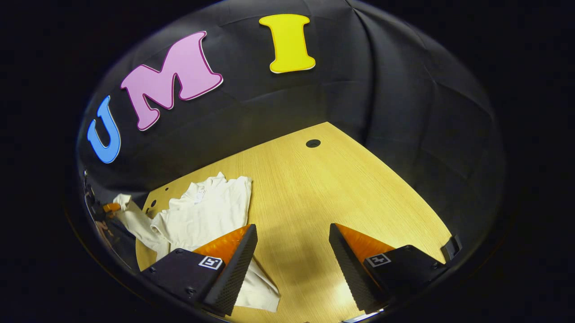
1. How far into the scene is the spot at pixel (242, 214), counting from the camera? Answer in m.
0.310 m.
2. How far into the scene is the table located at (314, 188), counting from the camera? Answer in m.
0.341 m.
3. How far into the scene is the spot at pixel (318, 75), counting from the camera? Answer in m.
0.427 m.
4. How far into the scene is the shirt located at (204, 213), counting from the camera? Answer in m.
0.348 m.
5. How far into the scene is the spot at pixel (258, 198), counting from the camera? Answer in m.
0.366 m.
